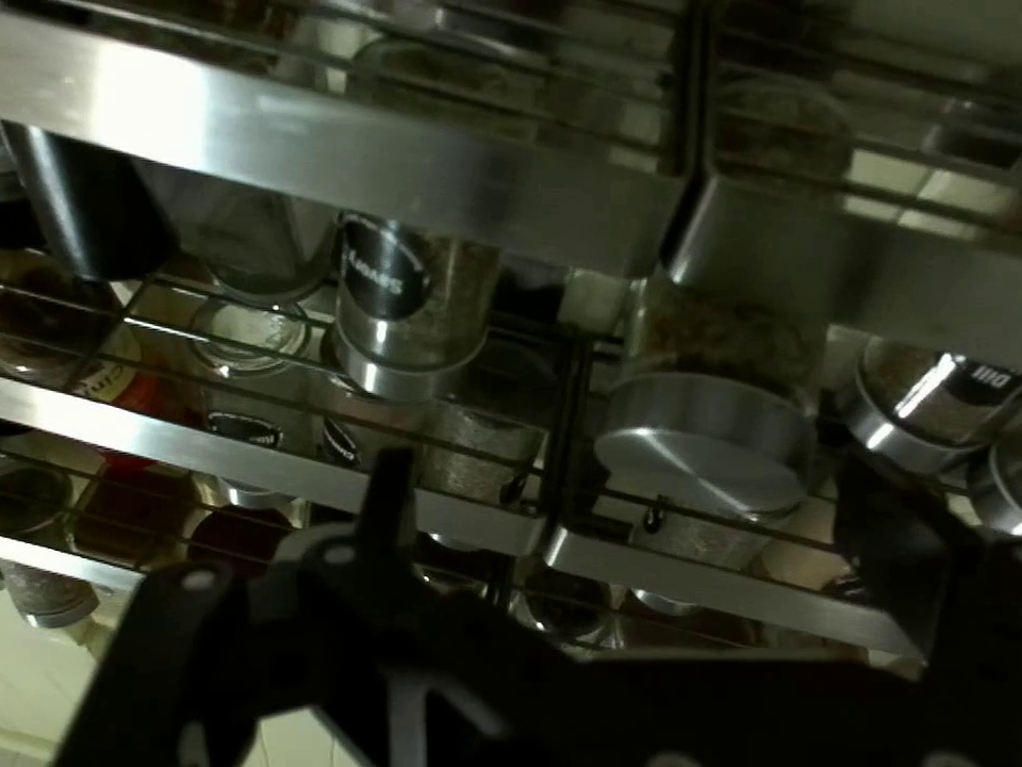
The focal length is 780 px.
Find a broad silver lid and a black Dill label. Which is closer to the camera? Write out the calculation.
Broad silver lid: at (705, 437), depth: about 14.7 cm
Black Dill label: at (981, 382), depth: about 20.2 cm
Comparison: 14.7 < 20.2
Closer to the camera: broad silver lid
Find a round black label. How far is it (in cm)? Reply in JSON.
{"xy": [382, 271], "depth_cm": 18.6}
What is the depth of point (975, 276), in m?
0.141
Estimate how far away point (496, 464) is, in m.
0.256
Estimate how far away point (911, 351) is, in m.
0.214
